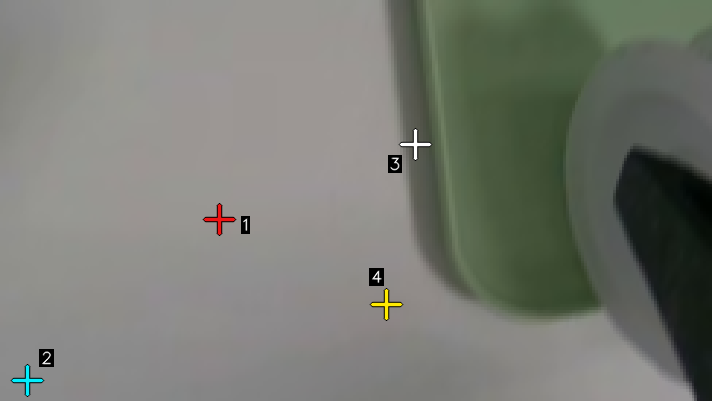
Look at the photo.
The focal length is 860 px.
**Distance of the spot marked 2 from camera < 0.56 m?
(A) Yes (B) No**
(A) Yes

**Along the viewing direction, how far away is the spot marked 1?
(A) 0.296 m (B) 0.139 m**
(A) 0.296 m

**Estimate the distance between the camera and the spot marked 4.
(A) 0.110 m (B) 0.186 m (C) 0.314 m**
(C) 0.314 m

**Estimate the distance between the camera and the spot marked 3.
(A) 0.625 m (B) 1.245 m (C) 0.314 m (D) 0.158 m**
(C) 0.314 m

